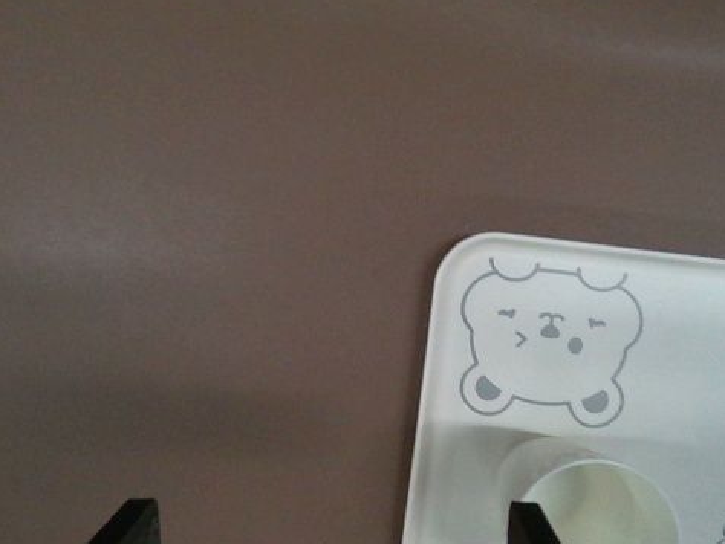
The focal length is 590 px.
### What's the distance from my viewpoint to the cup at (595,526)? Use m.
0.328 metres

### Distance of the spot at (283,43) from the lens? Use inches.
13.8 inches

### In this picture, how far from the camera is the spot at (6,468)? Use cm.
35.0 centimetres

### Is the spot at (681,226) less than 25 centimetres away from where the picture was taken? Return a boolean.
False

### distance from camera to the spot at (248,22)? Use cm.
35.2 centimetres

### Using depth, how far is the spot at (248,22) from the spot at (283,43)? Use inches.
1.0 inches

